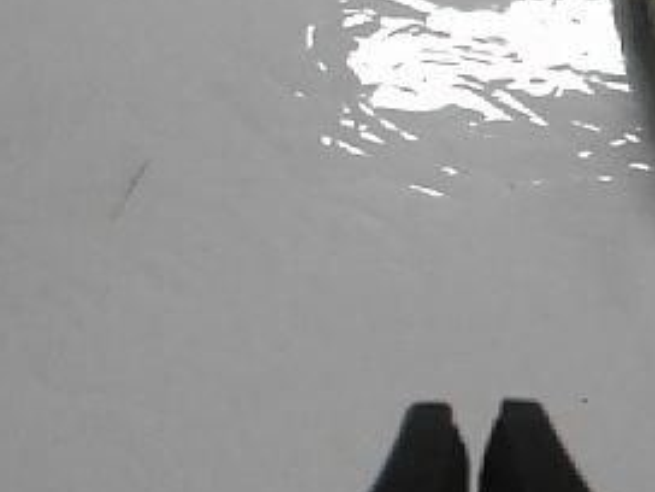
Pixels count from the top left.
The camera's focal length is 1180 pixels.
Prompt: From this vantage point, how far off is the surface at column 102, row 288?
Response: About 26.9 cm from the camera.

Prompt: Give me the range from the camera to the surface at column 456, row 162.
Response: Close to 27.5 cm.

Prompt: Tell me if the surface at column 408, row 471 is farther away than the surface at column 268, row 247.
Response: No

